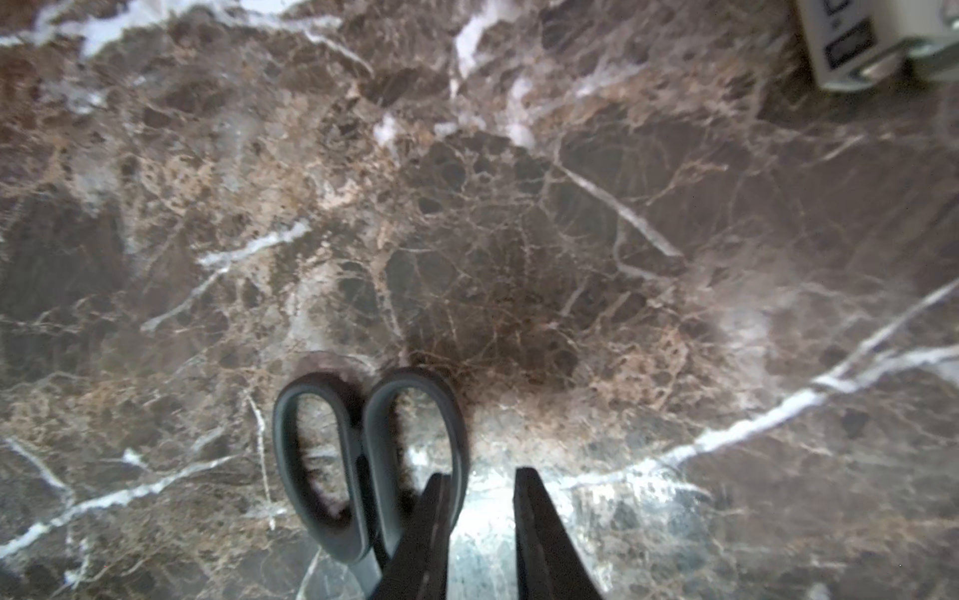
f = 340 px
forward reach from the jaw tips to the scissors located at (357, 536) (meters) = 0.01
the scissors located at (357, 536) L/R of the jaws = left
